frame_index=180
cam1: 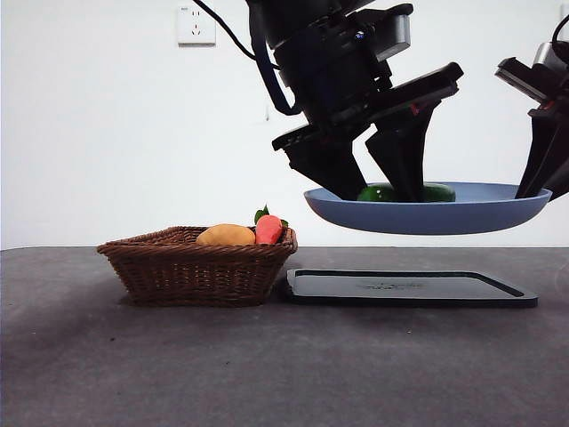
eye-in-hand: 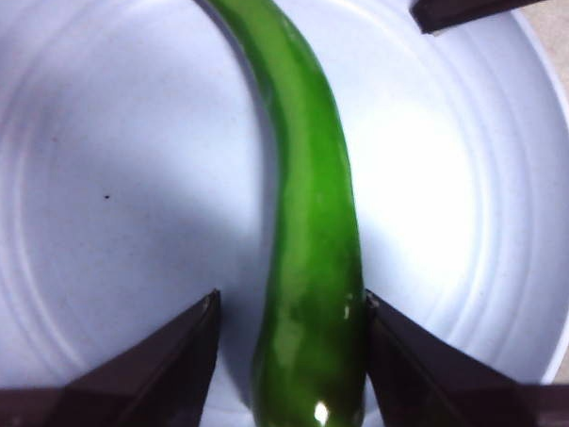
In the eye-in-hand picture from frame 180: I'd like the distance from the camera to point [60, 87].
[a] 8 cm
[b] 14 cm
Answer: [b] 14 cm
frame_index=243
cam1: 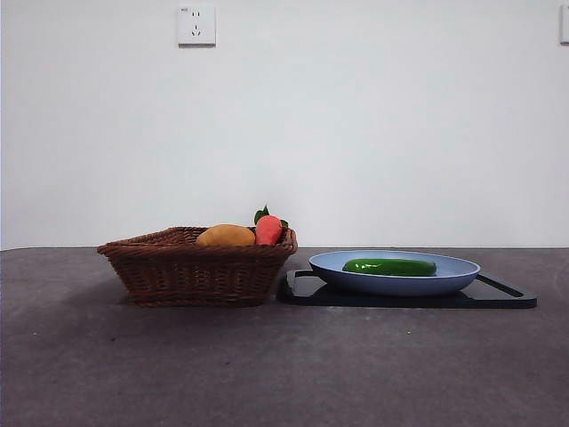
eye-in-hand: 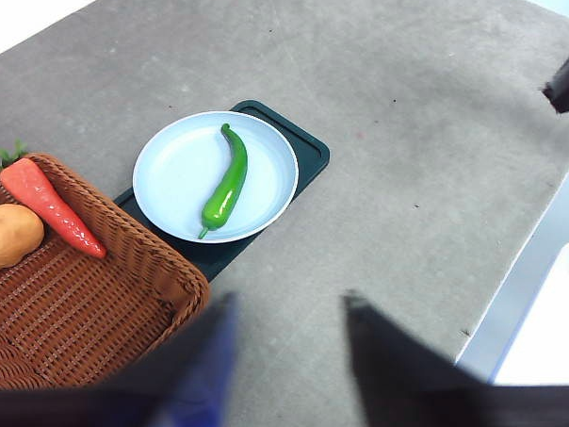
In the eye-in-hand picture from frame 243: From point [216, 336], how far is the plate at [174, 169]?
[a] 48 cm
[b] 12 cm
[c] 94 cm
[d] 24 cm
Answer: [a] 48 cm
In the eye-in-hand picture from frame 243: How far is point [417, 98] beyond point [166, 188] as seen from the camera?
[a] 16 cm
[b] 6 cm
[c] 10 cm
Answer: [c] 10 cm
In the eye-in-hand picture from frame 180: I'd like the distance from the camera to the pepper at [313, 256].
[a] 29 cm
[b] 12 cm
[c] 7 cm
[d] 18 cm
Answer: [b] 12 cm
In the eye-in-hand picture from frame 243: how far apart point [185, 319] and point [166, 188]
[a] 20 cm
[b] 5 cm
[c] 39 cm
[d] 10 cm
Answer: [a] 20 cm
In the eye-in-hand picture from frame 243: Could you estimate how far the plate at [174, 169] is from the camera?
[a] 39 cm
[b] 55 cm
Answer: [b] 55 cm
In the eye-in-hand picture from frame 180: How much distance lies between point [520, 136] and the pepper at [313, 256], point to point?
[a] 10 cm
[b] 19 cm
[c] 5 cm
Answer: [a] 10 cm
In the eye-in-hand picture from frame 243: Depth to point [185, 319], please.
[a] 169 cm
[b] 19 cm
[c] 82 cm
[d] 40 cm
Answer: [d] 40 cm
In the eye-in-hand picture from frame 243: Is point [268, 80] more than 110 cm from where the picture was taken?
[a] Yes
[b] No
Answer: [b] No
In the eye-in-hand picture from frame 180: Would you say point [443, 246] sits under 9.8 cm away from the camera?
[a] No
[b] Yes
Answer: [a] No
